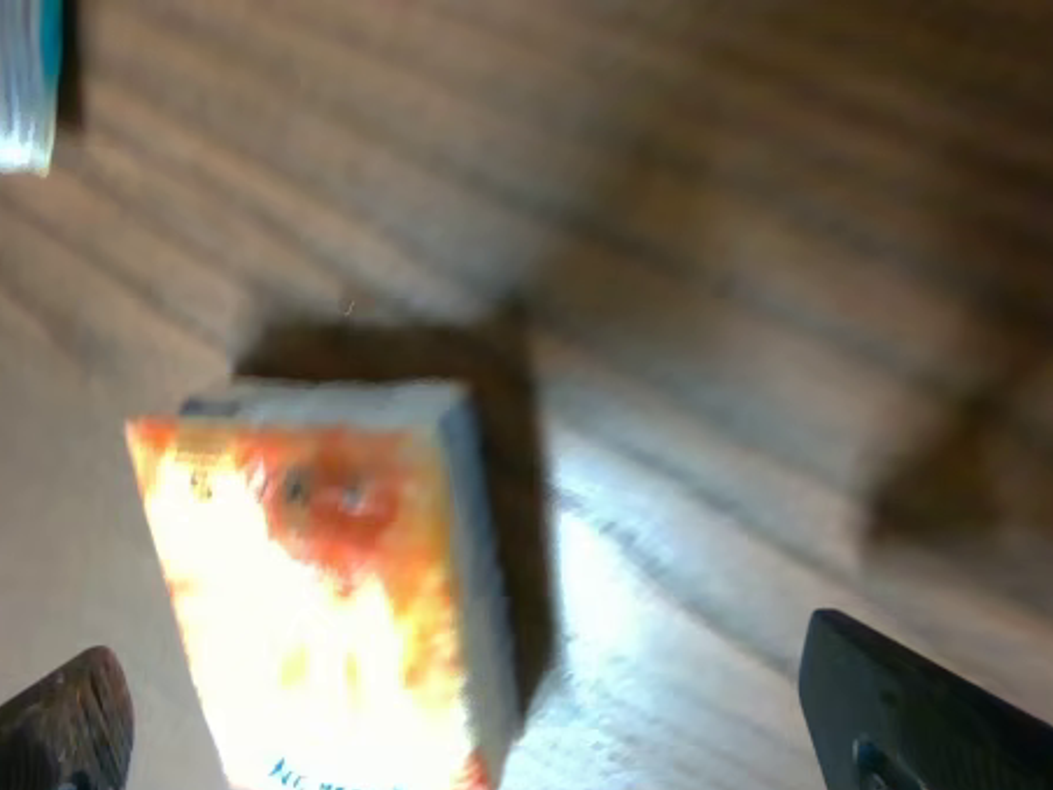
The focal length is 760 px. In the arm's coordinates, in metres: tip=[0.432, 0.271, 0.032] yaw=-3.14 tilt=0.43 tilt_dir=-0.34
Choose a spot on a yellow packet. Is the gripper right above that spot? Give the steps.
Yellow packet: pixel (313, 481)
Where the gripper would land: (533, 561)
Error right in the picture ≈ -0.025 m
Error up in the picture ≈ 0.021 m
Picture right, in the arm's axes = (cos(yaw), sin(yaw)) = (cos(-3.14), sin(-3.14)) = (-1.000, -0.002)
Picture up, in the arm's axes = (-sin(yaw), cos(yaw)) = (0.002, -1.000)
Move = error right * picture right + error up * picture up = -0.025 * (-1.000, -0.002) + 0.021 * (0.002, -1.000) = (0.025, -0.021) m
Goal = tip + move = (0.432, 0.271) + (0.025, -0.021) = (0.457, 0.250) m
Distance to move = sqrt(0.025^2 + (-0.021)^2) = 0.033 m
Lined up (within 0.02 m)? 0.033 >= 0.02, so no
